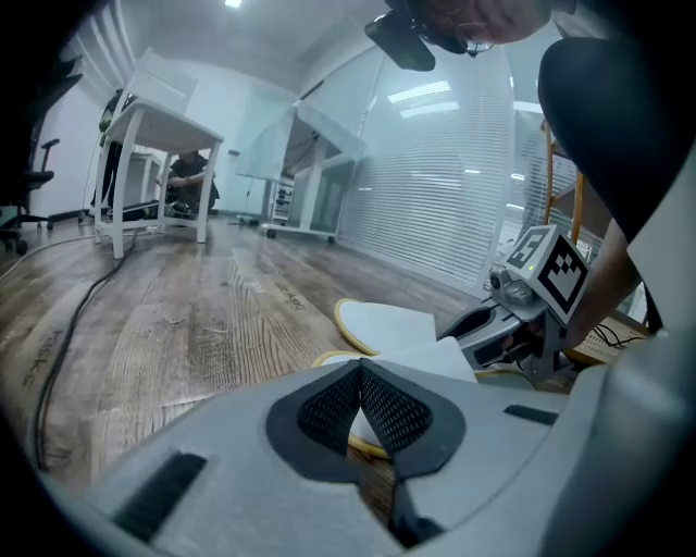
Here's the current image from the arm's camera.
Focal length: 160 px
less depth (the spot at (278,401) vs the spot at (271,285)):
the spot at (278,401)
distant one of the spot at (252,343), the spot at (408,188):
the spot at (408,188)
depth to the spot at (209,301):
213 mm
less depth (the spot at (259,305) vs the spot at (467,200)):
the spot at (259,305)
